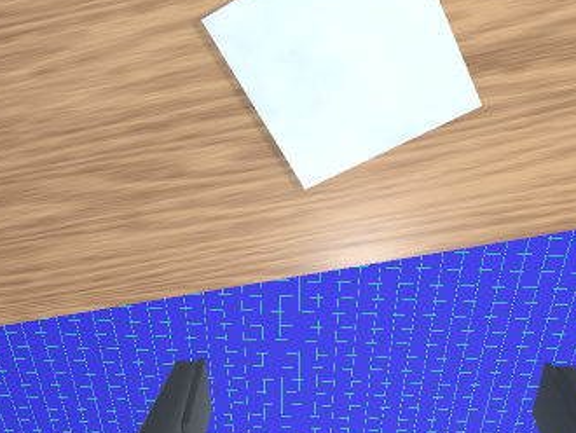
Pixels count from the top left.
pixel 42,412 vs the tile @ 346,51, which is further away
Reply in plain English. For pixel 42,412 versus the tile @ 346,51, the deeper object is pixel 42,412.
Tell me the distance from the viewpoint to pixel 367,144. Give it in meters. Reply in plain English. The distance between the lens and pixel 367,144 is 0.30m.
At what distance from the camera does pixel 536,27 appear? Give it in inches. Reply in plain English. Seen from the camera, pixel 536,27 lies at a depth of 11in.
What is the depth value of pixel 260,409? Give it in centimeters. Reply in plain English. From where the picture was taken, pixel 260,409 is about 41cm away.
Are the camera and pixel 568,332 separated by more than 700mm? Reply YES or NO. NO
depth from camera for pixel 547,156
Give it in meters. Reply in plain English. The range from the camera to pixel 547,156 is 0.30m.
